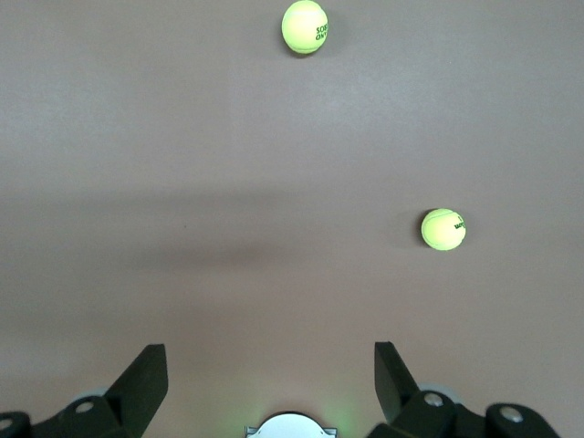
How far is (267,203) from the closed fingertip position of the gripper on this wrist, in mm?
459

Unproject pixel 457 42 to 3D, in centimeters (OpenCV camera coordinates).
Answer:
(25.5, -27.8, 54.6)

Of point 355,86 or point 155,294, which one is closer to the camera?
point 355,86

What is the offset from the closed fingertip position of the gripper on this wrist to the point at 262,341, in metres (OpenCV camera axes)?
(-0.050, 0.173, 0.511)

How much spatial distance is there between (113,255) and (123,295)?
78 millimetres

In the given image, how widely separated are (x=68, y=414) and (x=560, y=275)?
2.489 ft

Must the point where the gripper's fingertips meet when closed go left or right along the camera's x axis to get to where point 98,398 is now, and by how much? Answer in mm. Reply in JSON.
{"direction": "left", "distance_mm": 50}

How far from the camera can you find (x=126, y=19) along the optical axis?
551mm

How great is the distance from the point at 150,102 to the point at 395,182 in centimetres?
43.1

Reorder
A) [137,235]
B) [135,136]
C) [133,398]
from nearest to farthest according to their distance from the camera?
[133,398] < [135,136] < [137,235]

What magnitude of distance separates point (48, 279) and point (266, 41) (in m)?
0.582

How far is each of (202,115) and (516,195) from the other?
0.547m

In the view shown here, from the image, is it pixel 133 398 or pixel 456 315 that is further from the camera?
pixel 456 315

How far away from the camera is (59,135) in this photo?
0.594m

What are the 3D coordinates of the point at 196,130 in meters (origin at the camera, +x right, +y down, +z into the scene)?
(-0.163, -0.151, 0.587)

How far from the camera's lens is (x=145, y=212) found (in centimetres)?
62.2

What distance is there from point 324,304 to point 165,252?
0.305 m

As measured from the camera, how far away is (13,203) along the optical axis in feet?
2.041

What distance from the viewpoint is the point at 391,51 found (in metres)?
0.552

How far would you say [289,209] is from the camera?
61.4 cm

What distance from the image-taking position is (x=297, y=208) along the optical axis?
0.613m

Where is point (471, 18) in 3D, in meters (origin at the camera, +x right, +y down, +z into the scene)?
(0.272, -0.310, 0.538)

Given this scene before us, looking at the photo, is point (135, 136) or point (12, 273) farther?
point (12, 273)

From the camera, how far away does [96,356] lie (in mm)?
692

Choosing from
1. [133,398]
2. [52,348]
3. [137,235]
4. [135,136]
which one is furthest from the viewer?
[52,348]

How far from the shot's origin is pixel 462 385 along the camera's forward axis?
0.686 metres

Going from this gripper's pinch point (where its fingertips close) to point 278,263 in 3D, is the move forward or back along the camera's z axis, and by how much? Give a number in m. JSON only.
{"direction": "forward", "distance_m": 0.474}
